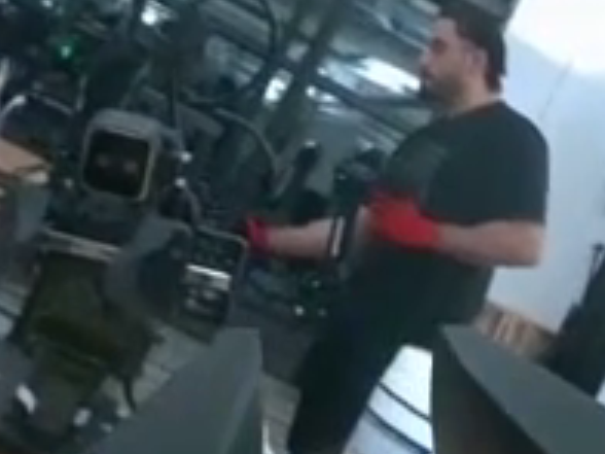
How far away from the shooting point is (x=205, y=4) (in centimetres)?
482.4

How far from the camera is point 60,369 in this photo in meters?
0.75

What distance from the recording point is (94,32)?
4.72m

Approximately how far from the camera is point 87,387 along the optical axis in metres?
0.75

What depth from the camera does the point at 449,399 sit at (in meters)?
0.10

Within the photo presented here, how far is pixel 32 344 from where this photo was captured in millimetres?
757

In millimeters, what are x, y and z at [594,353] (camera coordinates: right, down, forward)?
(230, 100, 806)

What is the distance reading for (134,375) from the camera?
0.76 m

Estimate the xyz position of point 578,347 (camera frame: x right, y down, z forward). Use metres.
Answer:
(0.218, 0.095, 0.807)

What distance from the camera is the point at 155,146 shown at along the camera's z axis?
0.62m

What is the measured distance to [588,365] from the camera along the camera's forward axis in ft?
2.64
